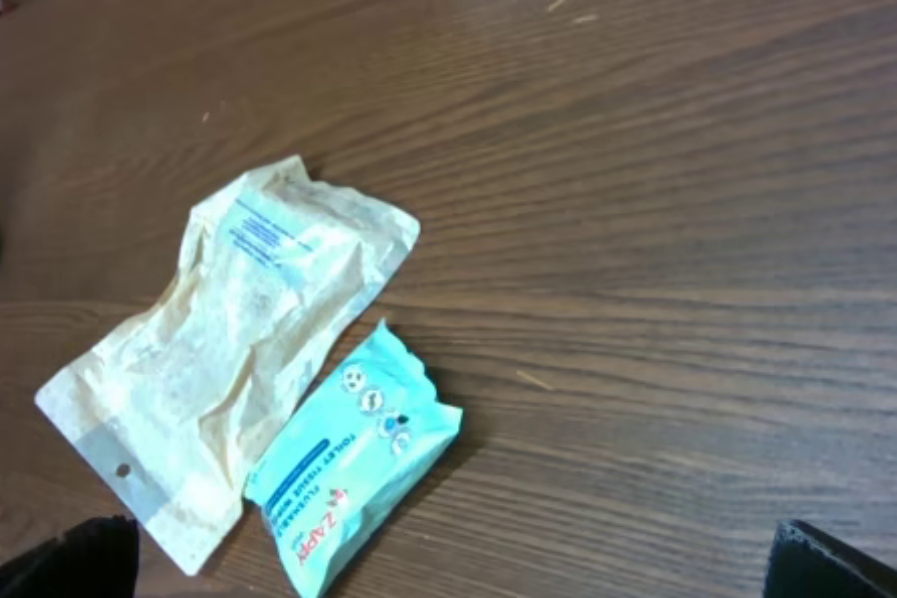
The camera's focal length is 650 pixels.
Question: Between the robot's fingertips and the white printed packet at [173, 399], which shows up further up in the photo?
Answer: the white printed packet at [173, 399]

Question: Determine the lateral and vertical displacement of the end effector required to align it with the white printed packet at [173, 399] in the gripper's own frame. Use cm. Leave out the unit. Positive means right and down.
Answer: (-16.1, 13.2)

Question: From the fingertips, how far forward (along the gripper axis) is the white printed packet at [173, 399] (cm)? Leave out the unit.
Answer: 25.3

